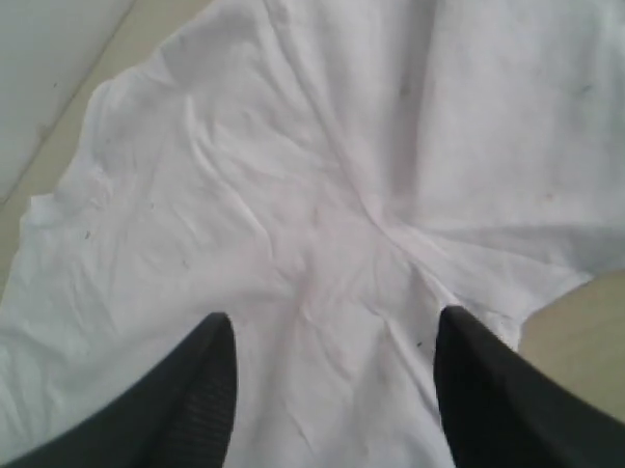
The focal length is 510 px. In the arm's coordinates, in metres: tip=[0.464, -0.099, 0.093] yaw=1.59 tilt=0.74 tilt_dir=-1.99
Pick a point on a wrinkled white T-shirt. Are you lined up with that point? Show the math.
Wrinkled white T-shirt: pixel (313, 191)
Spot straight below the gripper: (490, 290)
Gap right in the image ~ -0.089 m
Gap up in the image ~ 0.034 m
Image right, in the arm's axes = (cos(yaw), sin(yaw)) = (cos(1.59), sin(1.59)) = (-0.019, 1.000)
Image up, in the arm's axes = (-sin(yaw), cos(yaw)) = (-1.000, -0.019)
Move = gap right * image right + gap up * image up = -0.089 * (-0.019, 1.000) + 0.034 * (-1.000, -0.019) = (-0.032, -0.090) m
Goal = tip + move = (0.464, -0.099) + (-0.032, -0.090) = (0.432, -0.189) m
Distance to move = sqrt((-0.032)**2 + (-0.090)**2) = 0.096 m
Lined up (within 0.02 m)? 0.096 >= 0.02, so no
